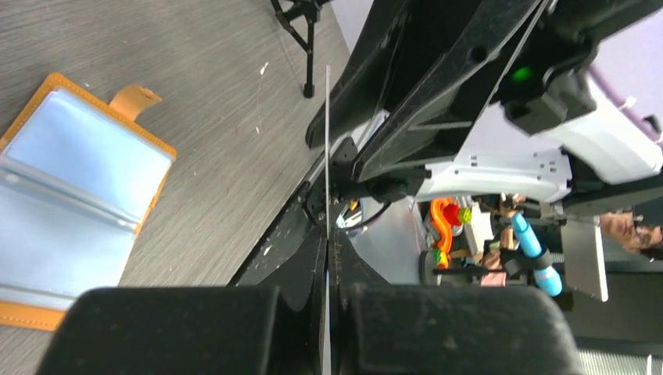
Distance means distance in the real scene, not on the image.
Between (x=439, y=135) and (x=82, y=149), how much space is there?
0.795ft

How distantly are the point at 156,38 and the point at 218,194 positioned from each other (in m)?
0.159

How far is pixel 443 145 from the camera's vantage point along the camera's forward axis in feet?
0.662

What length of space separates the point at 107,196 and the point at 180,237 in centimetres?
7.7

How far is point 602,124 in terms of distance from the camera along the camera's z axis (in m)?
0.320

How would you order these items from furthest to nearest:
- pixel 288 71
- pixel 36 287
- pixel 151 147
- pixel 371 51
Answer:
pixel 288 71, pixel 151 147, pixel 36 287, pixel 371 51

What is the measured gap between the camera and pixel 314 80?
54.4 cm

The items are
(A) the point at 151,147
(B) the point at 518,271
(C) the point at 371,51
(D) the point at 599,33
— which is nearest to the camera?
(C) the point at 371,51

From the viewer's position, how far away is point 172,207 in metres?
0.306

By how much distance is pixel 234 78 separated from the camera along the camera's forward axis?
0.394m

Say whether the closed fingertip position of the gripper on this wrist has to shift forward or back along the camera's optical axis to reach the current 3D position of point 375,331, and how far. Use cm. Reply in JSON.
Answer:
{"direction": "back", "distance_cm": 11.9}

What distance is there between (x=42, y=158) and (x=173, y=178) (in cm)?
10.2

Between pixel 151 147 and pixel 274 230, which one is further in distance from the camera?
pixel 274 230

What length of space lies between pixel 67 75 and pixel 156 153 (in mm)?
81

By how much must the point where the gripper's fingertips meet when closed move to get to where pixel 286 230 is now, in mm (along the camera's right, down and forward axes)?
(-55, 37, 288)

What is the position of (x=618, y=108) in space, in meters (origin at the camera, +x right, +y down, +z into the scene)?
(0.282, -0.078, 0.328)

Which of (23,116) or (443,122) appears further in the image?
(23,116)

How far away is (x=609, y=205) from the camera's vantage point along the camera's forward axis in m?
0.424

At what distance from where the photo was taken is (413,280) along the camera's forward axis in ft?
2.609

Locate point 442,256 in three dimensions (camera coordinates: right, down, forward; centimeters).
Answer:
(31.1, 19.2, 94.1)

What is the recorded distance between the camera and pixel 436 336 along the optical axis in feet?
0.100

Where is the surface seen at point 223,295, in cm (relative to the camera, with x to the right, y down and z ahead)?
(-1.0, 1.1, 3.3)

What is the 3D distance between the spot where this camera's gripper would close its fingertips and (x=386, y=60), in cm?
9.8

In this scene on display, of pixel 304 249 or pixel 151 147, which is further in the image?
pixel 151 147

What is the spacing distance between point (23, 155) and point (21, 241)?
0.054 metres

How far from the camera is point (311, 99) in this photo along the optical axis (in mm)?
533

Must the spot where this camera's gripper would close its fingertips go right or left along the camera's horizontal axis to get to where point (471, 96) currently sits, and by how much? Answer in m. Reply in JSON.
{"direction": "right", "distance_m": 0.081}
